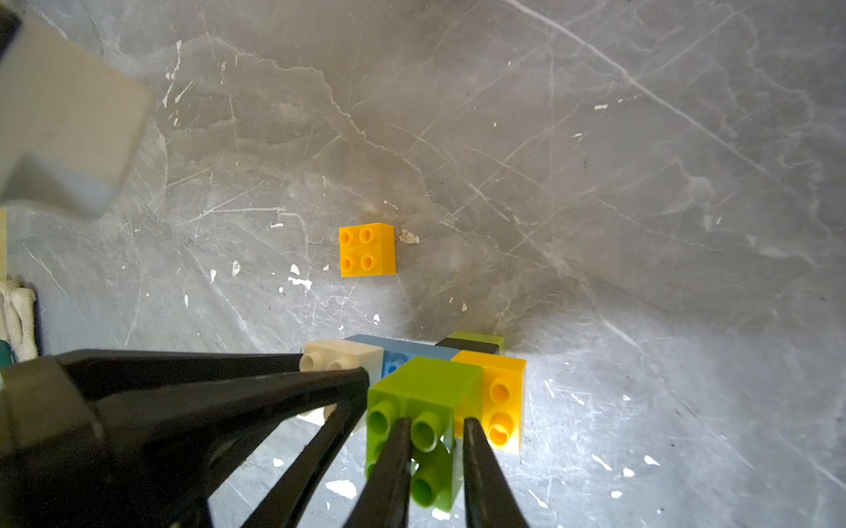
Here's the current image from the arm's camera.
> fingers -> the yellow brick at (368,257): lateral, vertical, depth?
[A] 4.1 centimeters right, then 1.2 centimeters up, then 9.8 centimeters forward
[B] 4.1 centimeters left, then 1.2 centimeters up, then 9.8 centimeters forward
B
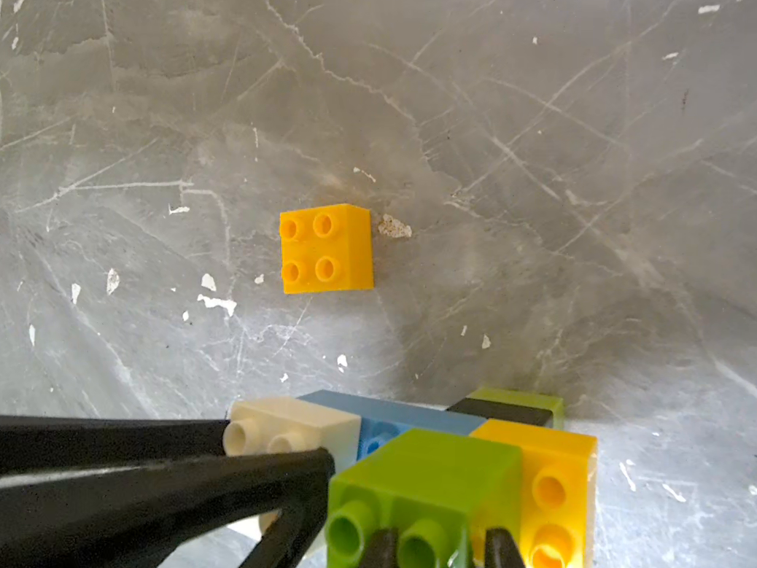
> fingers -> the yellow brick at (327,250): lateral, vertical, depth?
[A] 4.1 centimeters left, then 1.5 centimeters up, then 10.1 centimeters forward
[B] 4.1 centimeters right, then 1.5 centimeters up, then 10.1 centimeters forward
A
